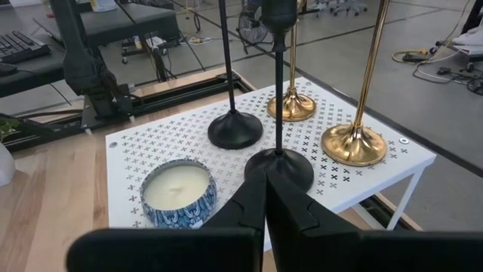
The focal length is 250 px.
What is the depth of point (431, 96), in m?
2.130
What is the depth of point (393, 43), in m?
3.089
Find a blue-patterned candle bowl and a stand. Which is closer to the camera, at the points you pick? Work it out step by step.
Blue-patterned candle bowl: pixel (186, 217), depth ≈ 18.4 cm
Stand: pixel (235, 129), depth ≈ 28.8 cm
Depths: 18.4 < 28.8
Closer: blue-patterned candle bowl
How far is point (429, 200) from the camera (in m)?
1.334
